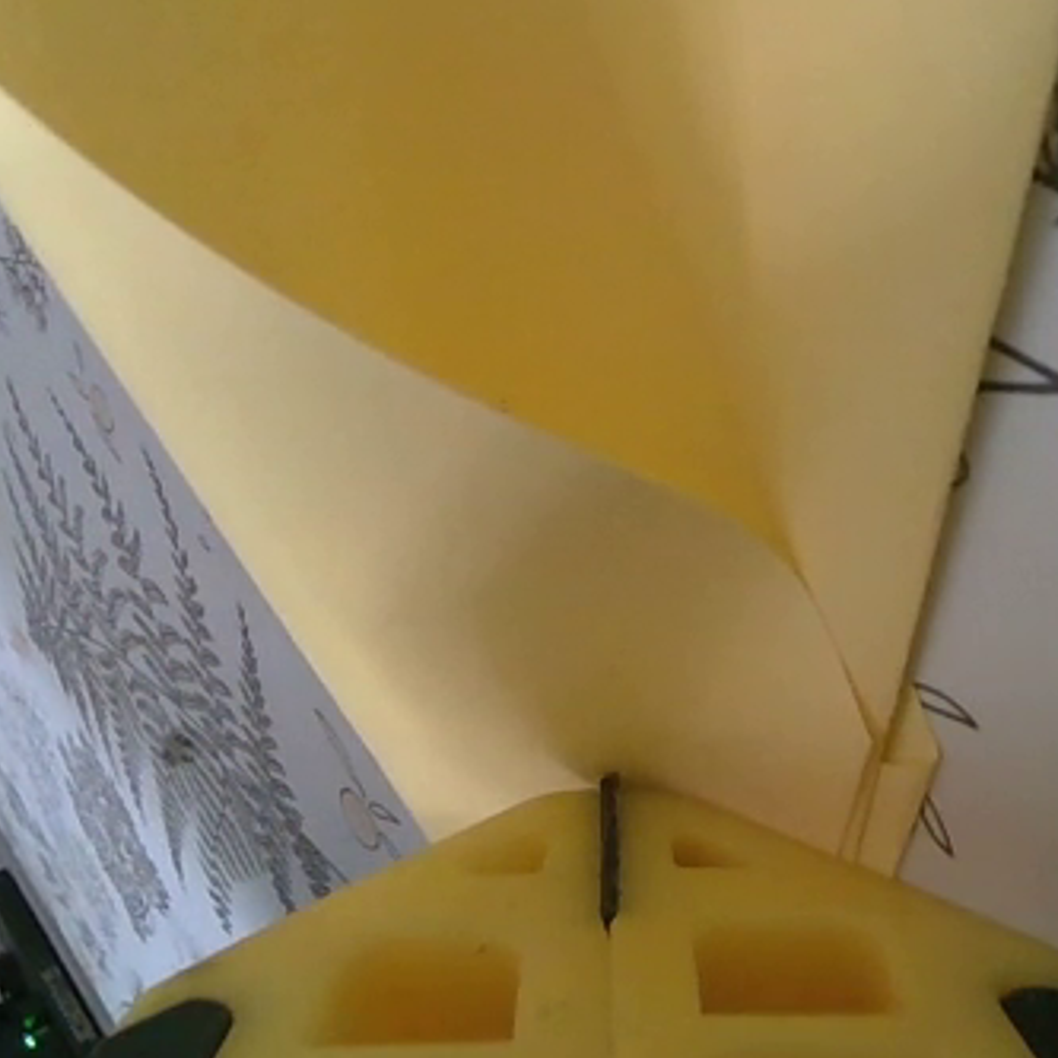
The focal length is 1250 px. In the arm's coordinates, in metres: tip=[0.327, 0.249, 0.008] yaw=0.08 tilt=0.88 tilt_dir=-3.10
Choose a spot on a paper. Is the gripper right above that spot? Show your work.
Paper: pixel (529, 93)
Going straight down, the gripper lands at: (645, 830)
Offset right in the picture ≈ -0.001 m
Offset up in the picture ≈ 0.057 m
Picture right, in the arm's axes = (cos(yaw), sin(yaw)) = (cos(0.08), sin(0.08)) = (0.997, 0.080)
Picture up, in the arm's axes = (-sin(yaw), cos(yaw)) = (-0.080, 0.997)
Move = offset right × picture right + offset up × picture up = -0.001 × (0.997, 0.080) + 0.057 × (-0.080, 0.997) = (-0.006, 0.057) m
New position = tip + move = (0.327, 0.249) + (-0.006, 0.057) = (0.321, 0.306) m
Distance to move = √((-0.006)² + 0.057²) = 0.057 m
Lined up (within 0.02 m)? 0.057 ≥ 0.02, so no
